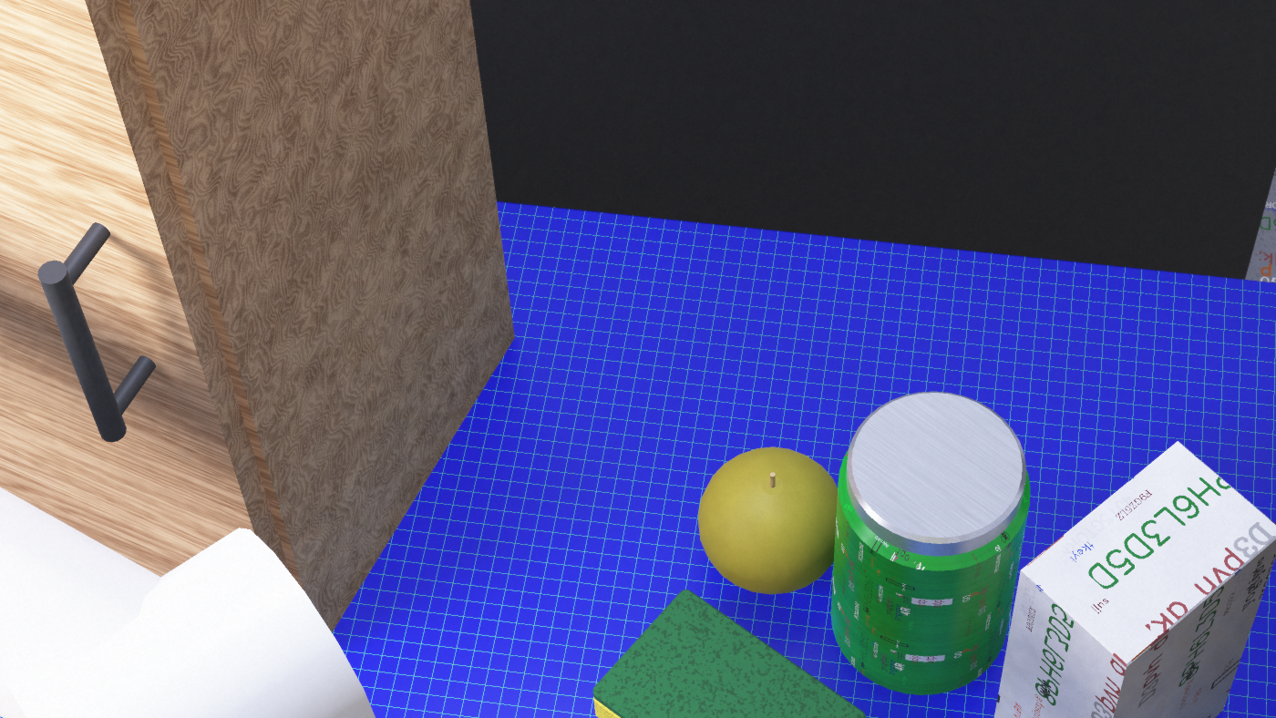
How far apart are the spot at (317,212) and the jar at (928,542) in real space, point to point (centimetres)? Format: JSON
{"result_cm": 30}
Looking at this photo, is the spot at (1228,75) farther from the camera than the spot at (465,313)? Format: JSON
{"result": true}
Depth of the jar at (928,542) from the viewer (centimetres)? Format: JSON
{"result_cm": 112}
Which one is closer to the lens, the spot at (938,315) or the spot at (317,212), in this image? Format: JSON
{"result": "spot at (317,212)"}
Checking: how far is the spot at (301,265) from my camera right now (centimetres)? Format: JSON
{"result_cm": 108}
The spot at (16,430) and the spot at (938,315): distance (centimetres)? Format: JSON
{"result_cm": 48}
